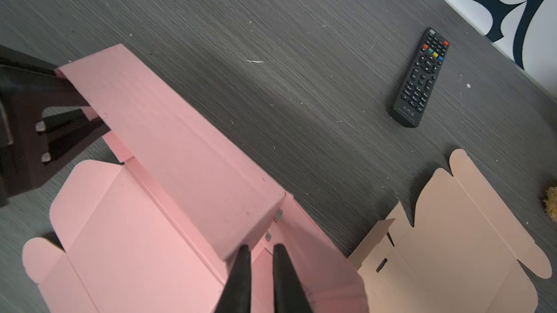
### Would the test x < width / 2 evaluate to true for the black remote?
No

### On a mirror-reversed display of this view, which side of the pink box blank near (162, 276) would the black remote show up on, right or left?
Left

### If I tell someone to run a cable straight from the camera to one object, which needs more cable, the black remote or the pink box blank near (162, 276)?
The black remote

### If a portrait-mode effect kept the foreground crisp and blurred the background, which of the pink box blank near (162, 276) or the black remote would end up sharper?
The pink box blank

